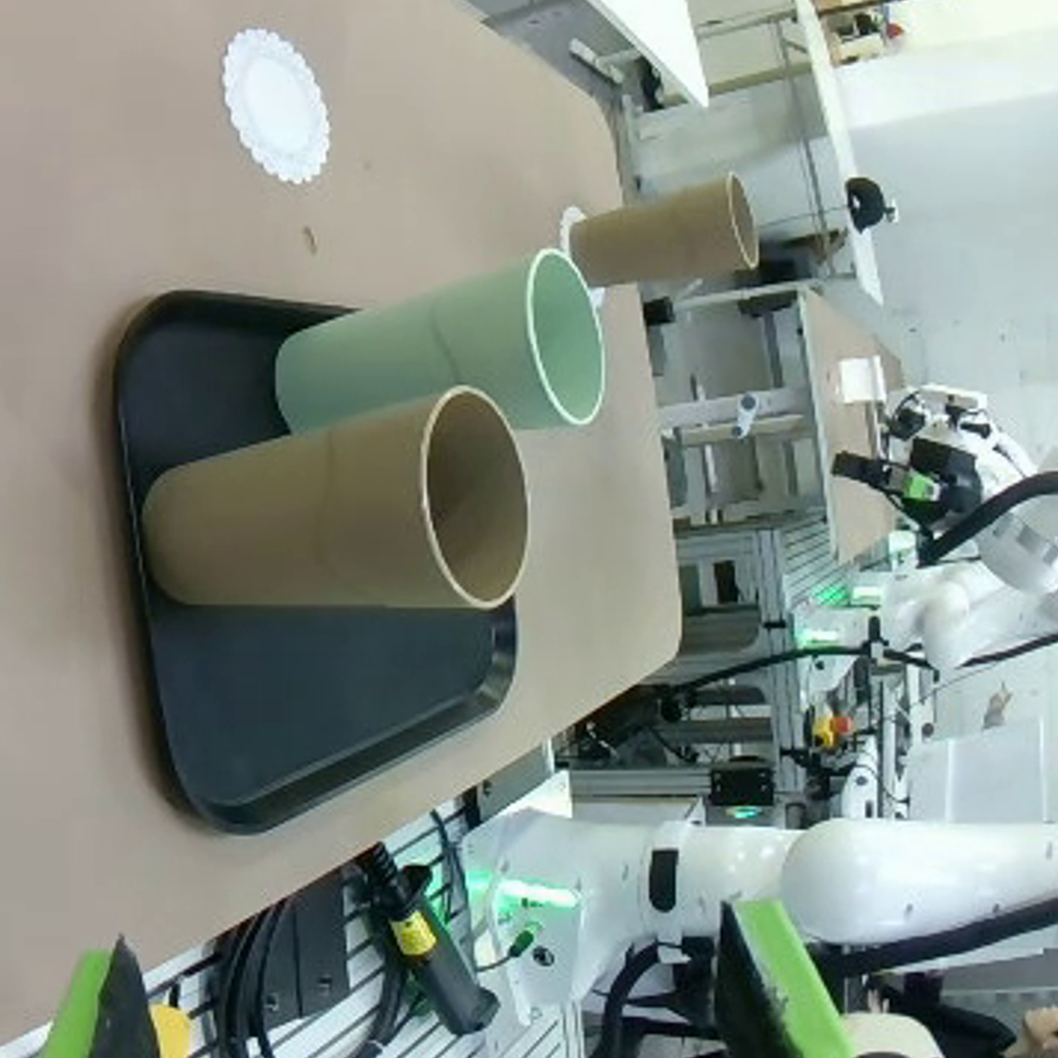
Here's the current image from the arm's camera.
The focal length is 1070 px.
Q1. Ignoring the half of the frame that the part of the tray at column 280, row 703 is in, which half remains to look at, right or left?
A1. right

Q2. If objects were handed over in order from the top of the image to the bottom, which of the green cup at column 511, row 333 or the tan cup at column 392, row 505 would be handed over first?
A2. the green cup

